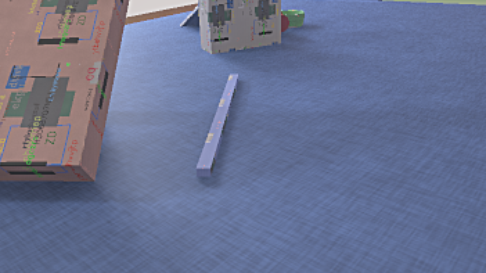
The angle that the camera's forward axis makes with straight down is 65°.
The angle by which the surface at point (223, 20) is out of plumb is 0°.
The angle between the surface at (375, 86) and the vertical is 90°.
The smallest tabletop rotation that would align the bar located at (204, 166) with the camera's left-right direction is 86°.
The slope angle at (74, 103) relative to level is 37°.
